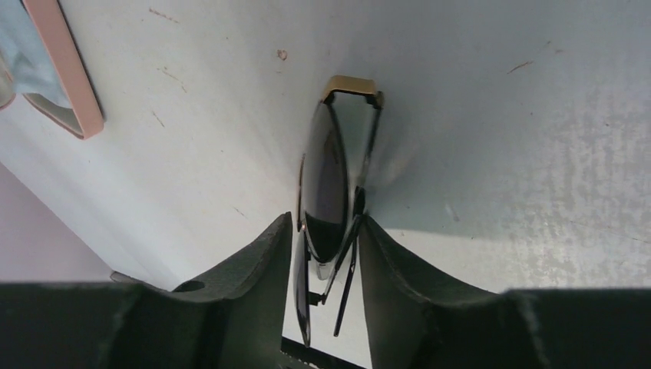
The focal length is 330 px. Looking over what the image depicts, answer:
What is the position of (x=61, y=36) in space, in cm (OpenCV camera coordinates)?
(-13.7, -7.6, 16.8)

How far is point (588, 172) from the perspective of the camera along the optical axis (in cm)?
9.0

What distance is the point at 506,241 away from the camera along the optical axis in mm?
119

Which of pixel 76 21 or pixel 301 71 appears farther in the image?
pixel 76 21

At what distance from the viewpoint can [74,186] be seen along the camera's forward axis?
0.360m

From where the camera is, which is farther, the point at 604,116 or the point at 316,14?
the point at 316,14

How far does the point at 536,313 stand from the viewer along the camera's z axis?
0.105 feet

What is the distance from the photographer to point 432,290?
71mm

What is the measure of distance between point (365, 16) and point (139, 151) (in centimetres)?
19.1

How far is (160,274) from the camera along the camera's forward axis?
41.4cm

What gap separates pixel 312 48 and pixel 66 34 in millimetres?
148

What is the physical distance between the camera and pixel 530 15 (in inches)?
2.95

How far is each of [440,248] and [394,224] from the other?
0.021m

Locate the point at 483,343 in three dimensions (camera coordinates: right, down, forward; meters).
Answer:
(0.019, 0.019, 0.040)

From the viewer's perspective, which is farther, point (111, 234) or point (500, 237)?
point (111, 234)

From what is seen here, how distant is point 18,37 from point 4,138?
0.279 m

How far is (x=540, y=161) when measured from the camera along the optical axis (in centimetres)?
9.4

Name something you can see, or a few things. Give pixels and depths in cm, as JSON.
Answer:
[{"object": "sunglasses", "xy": [326, 177], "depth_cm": 11.9}]
